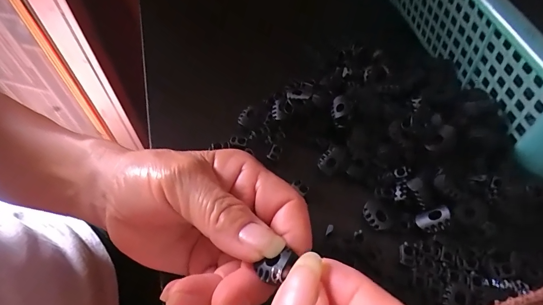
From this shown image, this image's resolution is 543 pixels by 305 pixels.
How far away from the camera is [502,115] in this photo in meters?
0.228

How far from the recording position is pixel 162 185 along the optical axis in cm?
15.9

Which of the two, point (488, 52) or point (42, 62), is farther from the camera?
point (42, 62)

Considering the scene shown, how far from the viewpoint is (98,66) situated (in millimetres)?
557

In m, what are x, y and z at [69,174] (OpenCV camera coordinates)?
(-0.124, 0.014, 0.206)

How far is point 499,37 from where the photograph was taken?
0.212m

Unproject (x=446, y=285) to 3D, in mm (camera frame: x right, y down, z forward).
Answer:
(105, 80, 201)

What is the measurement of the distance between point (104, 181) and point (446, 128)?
21.3 centimetres

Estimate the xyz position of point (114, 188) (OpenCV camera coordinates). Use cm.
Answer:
(-8.3, 1.9, 17.8)

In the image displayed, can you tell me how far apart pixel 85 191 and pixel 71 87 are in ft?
1.720

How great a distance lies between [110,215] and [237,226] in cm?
8.2

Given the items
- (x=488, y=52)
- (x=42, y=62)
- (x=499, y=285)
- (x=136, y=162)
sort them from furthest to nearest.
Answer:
(x=42, y=62) → (x=488, y=52) → (x=499, y=285) → (x=136, y=162)

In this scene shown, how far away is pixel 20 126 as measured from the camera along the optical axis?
0.794 feet

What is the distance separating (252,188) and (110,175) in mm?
79

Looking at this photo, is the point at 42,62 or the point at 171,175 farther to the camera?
the point at 42,62

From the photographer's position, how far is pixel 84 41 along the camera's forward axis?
0.512 metres

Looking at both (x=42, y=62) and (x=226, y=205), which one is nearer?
(x=226, y=205)

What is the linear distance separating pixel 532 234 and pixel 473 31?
0.140 m

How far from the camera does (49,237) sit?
13.47 inches

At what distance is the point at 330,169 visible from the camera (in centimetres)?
23.8

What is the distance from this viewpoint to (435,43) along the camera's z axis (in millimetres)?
283

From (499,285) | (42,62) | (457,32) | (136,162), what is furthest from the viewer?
(42,62)

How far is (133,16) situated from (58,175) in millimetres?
381
